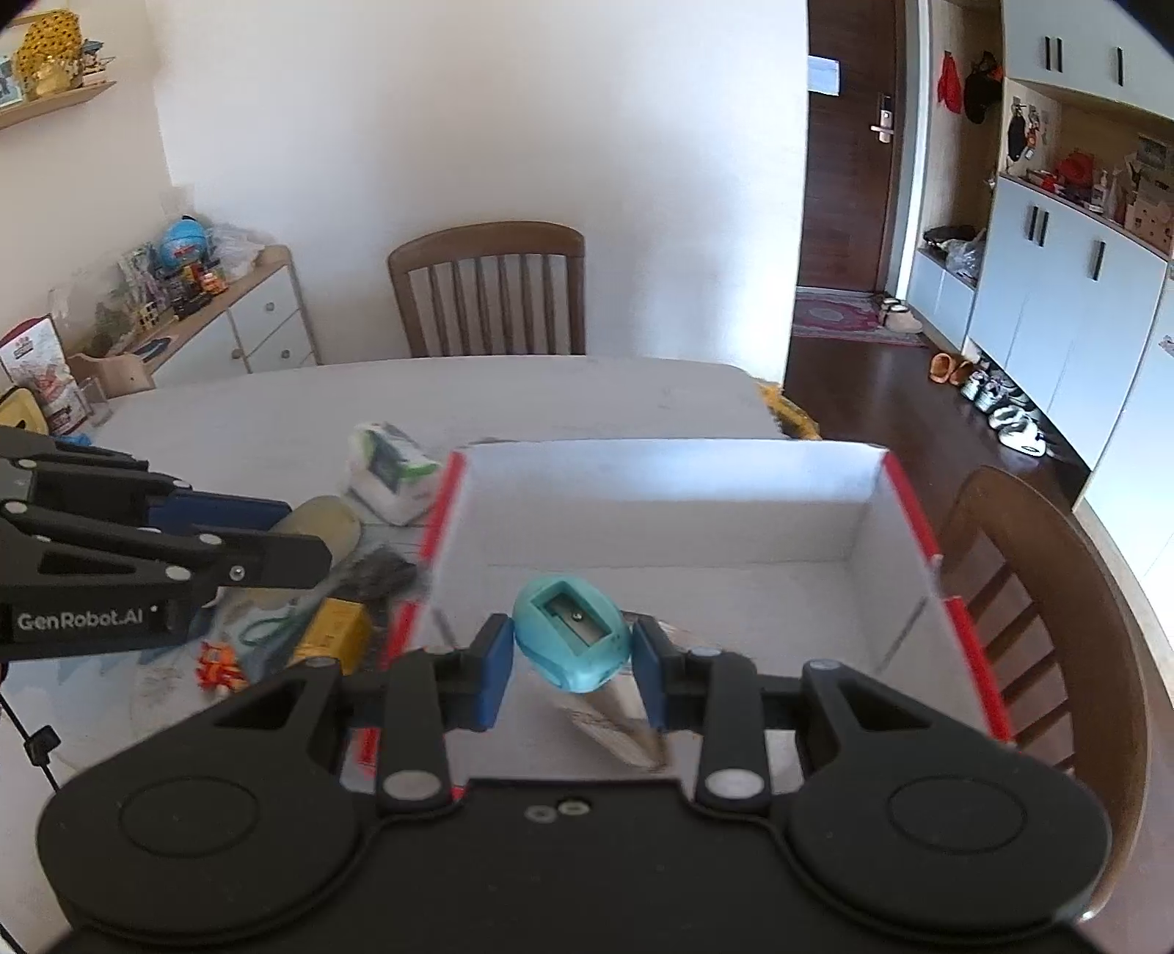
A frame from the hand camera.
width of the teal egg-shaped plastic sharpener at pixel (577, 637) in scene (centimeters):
3
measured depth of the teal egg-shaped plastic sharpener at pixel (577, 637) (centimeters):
14
